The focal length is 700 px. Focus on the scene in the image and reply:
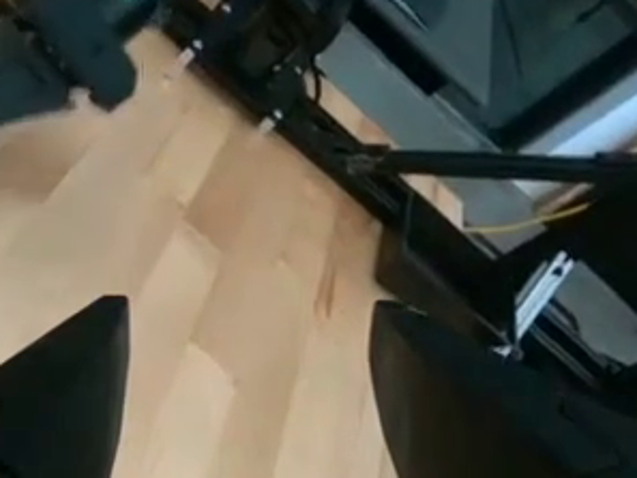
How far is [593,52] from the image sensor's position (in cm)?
362.8

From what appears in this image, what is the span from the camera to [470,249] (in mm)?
790

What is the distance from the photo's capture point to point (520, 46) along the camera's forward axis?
368.7cm

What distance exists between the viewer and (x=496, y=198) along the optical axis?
3495 mm

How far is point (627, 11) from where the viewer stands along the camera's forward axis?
351.9 centimetres

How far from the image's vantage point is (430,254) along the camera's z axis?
77.8 centimetres

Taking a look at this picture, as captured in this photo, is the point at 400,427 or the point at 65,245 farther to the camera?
the point at 65,245

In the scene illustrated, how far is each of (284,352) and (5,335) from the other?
233 mm

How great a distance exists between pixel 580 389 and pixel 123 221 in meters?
0.606

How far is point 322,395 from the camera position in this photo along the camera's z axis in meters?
0.565

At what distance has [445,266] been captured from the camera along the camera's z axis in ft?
2.551

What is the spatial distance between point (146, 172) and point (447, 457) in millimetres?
496

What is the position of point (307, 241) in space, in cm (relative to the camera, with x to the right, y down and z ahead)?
(-1.3, 0.2, 66.6)

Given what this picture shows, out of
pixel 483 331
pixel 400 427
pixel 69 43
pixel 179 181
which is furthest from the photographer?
pixel 483 331

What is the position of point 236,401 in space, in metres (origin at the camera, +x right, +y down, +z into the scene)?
(-0.059, 0.115, 0.493)

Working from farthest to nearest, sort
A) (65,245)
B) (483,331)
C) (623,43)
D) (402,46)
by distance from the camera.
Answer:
(623,43) → (402,46) → (483,331) → (65,245)

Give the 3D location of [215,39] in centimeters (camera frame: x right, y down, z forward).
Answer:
(-10.3, -20.0, 68.2)

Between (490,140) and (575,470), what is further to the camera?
(490,140)

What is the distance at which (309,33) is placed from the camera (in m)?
0.655

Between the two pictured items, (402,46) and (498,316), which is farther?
(402,46)

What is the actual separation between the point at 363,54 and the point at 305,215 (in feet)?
1.499

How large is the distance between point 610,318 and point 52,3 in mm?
3718

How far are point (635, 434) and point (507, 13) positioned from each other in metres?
3.853
